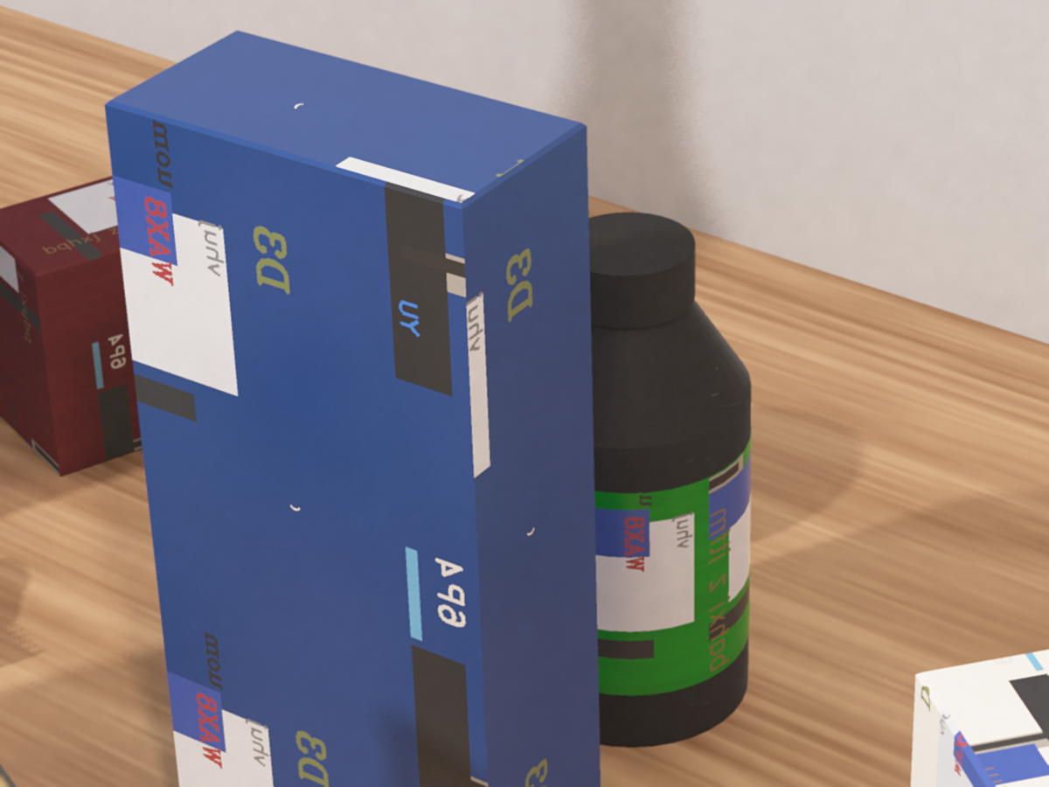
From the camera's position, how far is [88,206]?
81.1 cm

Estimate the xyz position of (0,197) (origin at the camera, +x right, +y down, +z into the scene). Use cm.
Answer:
(-16.5, -6.2, 95.6)

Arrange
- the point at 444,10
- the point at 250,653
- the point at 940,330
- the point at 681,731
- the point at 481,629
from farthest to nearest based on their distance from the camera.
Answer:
the point at 444,10 → the point at 940,330 → the point at 681,731 → the point at 250,653 → the point at 481,629

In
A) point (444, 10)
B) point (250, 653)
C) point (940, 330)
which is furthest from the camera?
point (444, 10)

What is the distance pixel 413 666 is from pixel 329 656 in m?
0.022

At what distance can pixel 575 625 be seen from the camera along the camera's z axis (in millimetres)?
609

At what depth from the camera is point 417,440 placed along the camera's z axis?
0.565 metres

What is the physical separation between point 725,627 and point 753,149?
0.236 metres

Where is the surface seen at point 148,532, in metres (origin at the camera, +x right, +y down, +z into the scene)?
(-0.098, 0.036, 0.787)

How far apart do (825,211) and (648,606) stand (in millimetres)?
237

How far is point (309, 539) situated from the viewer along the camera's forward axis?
0.595m

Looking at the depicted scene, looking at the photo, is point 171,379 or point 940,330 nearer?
point 171,379

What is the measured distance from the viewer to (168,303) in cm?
58.9

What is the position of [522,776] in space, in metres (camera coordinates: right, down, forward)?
(0.000, 0.077, 0.608)

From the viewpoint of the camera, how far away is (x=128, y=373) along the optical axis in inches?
31.81

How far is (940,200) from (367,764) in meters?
0.314

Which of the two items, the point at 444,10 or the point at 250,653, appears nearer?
the point at 250,653

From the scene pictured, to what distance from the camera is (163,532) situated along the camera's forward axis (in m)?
0.621

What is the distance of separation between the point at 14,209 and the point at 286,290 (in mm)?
262

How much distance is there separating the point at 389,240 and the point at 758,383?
0.311 metres

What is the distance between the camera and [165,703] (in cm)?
72.2

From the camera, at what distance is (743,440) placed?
67.9cm

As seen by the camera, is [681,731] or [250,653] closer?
[250,653]
